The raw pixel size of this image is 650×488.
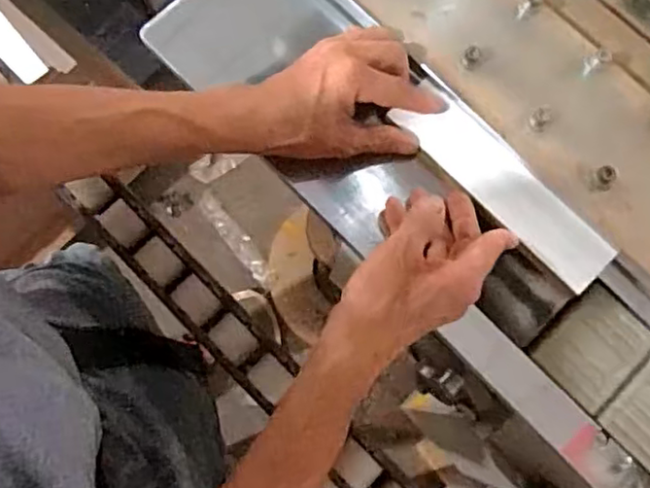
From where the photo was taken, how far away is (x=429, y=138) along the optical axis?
491mm

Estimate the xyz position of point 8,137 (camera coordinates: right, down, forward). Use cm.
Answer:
(-20.5, -6.9, 40.6)

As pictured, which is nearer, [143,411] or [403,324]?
[403,324]

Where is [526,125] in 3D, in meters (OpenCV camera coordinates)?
(0.150, -0.089, 0.491)

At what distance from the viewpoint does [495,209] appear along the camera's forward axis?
1.578 feet

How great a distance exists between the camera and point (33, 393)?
32.2 cm

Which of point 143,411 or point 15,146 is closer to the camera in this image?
point 15,146

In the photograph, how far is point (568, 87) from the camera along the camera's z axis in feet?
1.663

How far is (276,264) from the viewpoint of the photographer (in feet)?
4.534

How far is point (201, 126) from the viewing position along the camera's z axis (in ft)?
1.465

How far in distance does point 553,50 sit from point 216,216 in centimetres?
98.9

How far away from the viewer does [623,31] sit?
54.5 centimetres

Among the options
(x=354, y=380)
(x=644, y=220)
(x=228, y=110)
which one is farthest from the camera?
(x=644, y=220)

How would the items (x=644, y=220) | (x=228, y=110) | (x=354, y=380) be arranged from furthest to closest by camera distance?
(x=644, y=220) → (x=228, y=110) → (x=354, y=380)

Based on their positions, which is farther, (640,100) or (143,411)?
(640,100)

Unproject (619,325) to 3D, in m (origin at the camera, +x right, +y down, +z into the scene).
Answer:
(0.214, 0.059, 0.485)

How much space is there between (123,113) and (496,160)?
0.895 ft

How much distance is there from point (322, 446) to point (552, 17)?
0.379m

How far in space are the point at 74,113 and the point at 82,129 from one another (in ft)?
0.039

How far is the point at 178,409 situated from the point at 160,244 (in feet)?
0.429

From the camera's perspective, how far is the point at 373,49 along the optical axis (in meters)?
0.469

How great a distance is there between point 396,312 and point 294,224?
98.5 cm

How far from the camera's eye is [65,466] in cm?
32.4
